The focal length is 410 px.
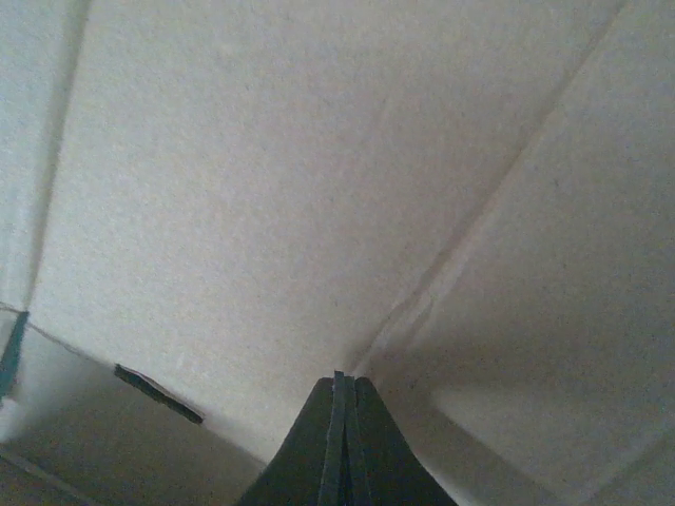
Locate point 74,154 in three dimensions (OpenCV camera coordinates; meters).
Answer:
(-0.074, -0.029, 0.117)

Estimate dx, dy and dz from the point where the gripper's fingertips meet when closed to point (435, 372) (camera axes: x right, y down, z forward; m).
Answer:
(0.021, -0.006, 0.000)

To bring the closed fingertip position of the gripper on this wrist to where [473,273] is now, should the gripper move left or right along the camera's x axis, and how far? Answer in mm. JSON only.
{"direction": "right", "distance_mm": 27}

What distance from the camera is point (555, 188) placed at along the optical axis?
0.080 meters

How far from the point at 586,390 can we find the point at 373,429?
2.04 inches

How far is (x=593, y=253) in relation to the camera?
81 millimetres

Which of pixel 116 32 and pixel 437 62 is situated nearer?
pixel 437 62

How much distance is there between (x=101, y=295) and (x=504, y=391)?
11.6 centimetres

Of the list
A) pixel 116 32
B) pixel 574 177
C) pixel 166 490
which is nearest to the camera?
pixel 574 177

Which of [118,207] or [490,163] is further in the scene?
[118,207]

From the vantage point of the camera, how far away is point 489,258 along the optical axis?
8.7cm

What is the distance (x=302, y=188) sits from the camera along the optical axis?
0.098 metres

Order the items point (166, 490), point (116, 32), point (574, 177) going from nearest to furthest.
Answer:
point (574, 177), point (116, 32), point (166, 490)

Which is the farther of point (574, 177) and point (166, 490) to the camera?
point (166, 490)

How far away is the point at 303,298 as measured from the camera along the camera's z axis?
0.104m

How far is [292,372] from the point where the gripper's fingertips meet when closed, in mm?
19

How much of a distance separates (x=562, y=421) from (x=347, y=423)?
0.171 ft

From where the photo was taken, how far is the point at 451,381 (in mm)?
95

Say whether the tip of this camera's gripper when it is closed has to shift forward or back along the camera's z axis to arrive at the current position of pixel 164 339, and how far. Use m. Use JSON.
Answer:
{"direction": "forward", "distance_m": 0.025}

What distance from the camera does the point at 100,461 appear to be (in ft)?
0.454

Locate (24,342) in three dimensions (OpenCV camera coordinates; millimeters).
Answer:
(-105, 30, 138)

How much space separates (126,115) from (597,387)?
13.0cm

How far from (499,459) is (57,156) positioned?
0.469 ft

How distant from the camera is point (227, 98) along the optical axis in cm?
9.8

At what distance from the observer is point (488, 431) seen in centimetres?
9.4

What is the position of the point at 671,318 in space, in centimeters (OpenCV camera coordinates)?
(6.5, 1.2, 7.8)

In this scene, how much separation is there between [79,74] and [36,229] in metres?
0.051
